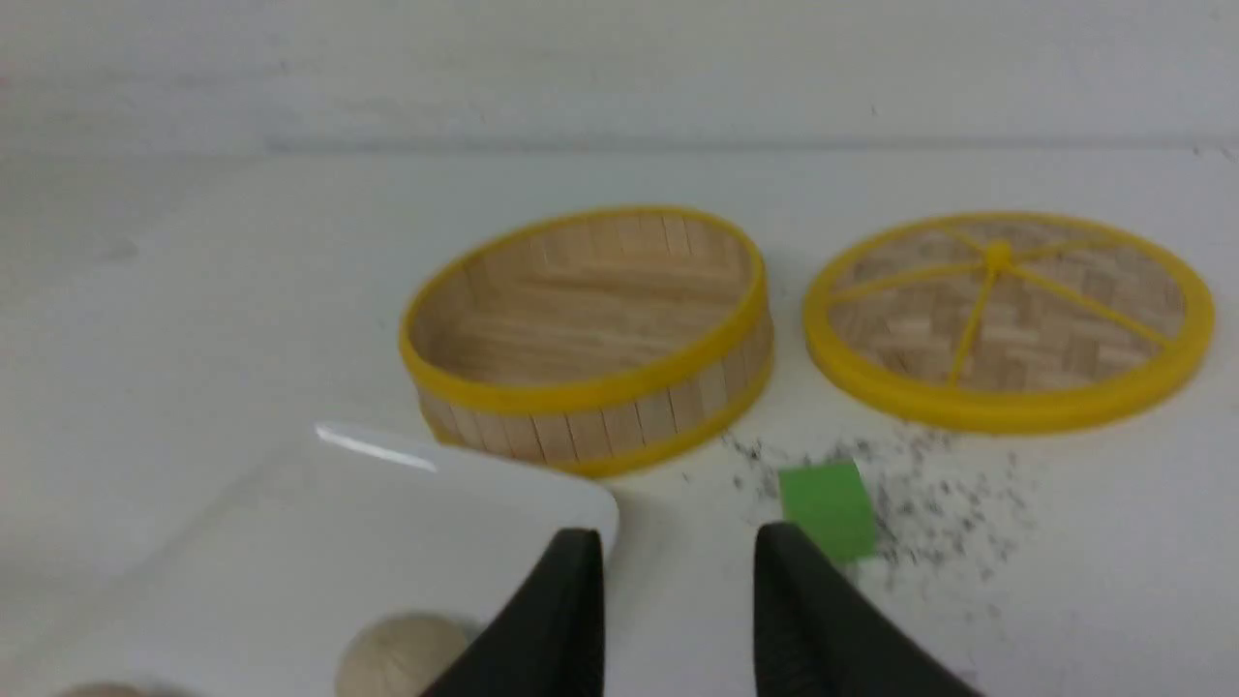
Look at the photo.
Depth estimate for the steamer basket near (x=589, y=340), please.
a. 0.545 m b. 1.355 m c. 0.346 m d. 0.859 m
a
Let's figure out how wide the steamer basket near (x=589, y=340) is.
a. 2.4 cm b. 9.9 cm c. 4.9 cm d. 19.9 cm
d
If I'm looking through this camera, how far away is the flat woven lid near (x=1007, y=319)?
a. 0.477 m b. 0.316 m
a
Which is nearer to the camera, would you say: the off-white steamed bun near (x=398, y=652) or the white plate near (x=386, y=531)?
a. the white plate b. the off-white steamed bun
b
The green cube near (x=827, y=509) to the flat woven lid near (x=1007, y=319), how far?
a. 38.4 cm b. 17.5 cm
b
